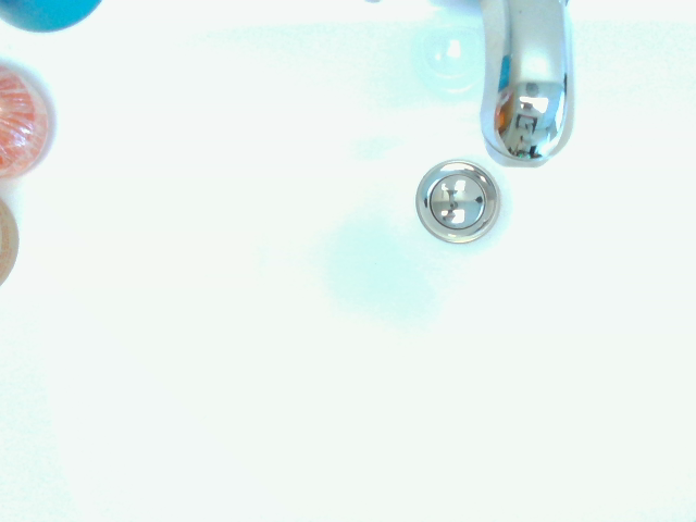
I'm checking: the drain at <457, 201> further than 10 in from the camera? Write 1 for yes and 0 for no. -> 1
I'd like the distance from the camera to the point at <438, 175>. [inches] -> 20.0
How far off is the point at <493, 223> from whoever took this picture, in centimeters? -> 50.1
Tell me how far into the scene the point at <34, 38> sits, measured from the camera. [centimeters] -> 52.9
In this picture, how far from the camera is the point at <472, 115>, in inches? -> 20.2
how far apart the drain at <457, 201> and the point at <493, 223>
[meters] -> 0.032
